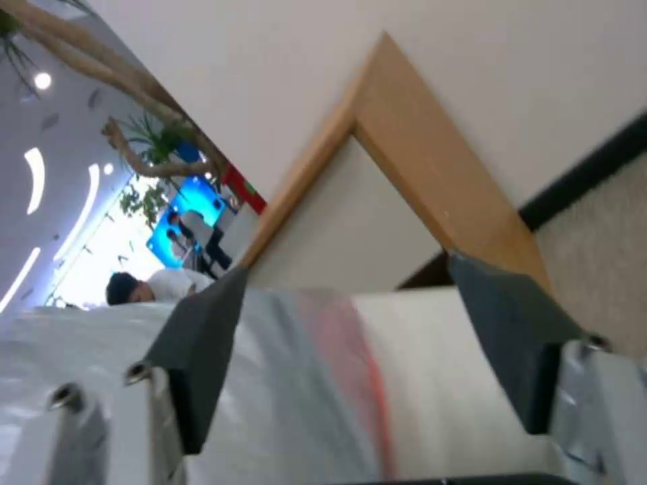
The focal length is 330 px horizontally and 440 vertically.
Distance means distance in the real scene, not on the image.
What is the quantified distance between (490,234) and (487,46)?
0.268 m

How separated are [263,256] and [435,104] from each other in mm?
391

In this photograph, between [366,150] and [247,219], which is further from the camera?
[247,219]

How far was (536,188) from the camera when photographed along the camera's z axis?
0.663 metres

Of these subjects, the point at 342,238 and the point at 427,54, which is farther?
the point at 427,54

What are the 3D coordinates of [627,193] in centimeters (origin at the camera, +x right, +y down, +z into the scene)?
(53.8, -6.9, 57.8)

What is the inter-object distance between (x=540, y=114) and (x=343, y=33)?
1.256 feet

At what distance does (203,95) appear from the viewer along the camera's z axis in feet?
2.461

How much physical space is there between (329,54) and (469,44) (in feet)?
0.838

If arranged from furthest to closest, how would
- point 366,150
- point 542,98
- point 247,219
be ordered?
point 247,219 → point 542,98 → point 366,150

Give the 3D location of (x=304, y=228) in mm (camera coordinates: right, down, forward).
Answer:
(-26, -16, 423)

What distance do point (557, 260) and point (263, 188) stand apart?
0.645 meters

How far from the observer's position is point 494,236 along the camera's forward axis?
0.500 metres

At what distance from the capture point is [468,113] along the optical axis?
630 mm

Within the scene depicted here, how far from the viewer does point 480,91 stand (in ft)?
1.994

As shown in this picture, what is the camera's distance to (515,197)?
2.232 ft

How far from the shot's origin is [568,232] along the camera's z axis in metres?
0.635

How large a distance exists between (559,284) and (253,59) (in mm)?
680

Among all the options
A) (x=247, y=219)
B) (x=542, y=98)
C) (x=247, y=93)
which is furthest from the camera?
(x=247, y=219)

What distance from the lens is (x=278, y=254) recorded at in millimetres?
454

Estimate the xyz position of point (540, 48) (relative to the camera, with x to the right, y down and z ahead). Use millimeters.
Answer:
(369, -254, 557)

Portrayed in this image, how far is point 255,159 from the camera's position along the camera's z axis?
2.595ft

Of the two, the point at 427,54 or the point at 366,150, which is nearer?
the point at 366,150
